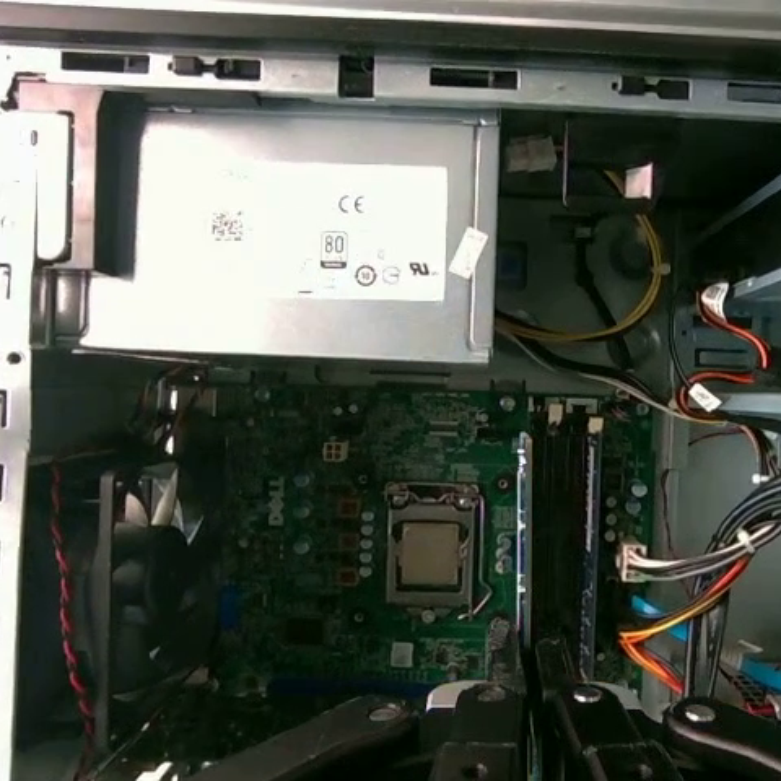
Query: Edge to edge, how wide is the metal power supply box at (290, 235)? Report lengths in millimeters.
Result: 77
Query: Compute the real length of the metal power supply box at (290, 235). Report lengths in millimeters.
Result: 118
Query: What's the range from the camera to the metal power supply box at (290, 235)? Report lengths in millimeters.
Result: 204
